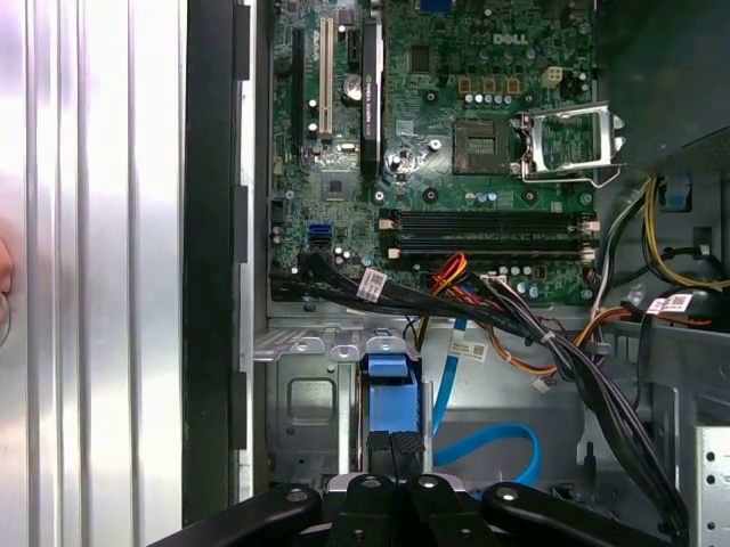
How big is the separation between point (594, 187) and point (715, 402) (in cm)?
17.6

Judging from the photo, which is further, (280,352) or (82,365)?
(82,365)

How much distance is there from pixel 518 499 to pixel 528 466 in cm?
28.1

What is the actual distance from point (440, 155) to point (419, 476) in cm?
26.8

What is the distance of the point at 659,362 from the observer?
26.5 cm

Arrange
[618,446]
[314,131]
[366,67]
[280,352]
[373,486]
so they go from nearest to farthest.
1. [373,486]
2. [280,352]
3. [618,446]
4. [366,67]
5. [314,131]

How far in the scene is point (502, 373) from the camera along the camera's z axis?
0.353 meters

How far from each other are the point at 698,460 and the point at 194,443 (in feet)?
0.701

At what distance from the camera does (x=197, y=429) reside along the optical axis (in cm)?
17.8

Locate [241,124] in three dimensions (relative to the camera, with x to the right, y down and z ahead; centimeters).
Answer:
(-5.0, -6.4, 18.7)

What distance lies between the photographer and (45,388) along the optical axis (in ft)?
1.149

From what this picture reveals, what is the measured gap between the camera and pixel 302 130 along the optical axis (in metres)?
0.332

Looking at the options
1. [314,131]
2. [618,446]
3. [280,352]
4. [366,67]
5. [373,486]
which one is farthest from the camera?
[314,131]

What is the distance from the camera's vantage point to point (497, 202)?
340mm

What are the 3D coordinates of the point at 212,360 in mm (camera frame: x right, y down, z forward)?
(-59, 32, 178)

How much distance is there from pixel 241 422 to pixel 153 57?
312 mm

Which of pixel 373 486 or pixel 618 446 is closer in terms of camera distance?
pixel 373 486

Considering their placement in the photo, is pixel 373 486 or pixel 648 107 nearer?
pixel 373 486

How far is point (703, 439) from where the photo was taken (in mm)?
194

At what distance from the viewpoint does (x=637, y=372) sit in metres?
0.266

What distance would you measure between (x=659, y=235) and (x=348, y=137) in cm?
25.4

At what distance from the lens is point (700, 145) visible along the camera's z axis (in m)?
0.257

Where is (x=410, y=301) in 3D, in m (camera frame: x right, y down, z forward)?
(0.028, 0.013, 0.266)
